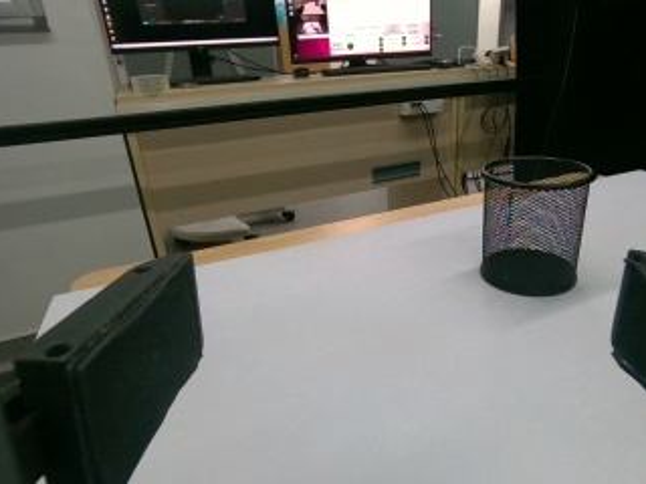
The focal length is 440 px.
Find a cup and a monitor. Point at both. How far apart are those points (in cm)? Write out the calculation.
Cup: at (537, 186), depth ≈ 32.1 cm
Monitor: at (352, 31), depth ≈ 174.3 cm
Offset in the image plane ≈ 81.5 cm
Depth offset = 174.3 - 32.1 = 142.2 cm
Distance = √(offset in the image plane² + depth offset²) = √(81.5² + 142.2²) = 163.9 cm
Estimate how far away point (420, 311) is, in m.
0.35
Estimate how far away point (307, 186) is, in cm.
157.7
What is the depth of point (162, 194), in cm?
138.9
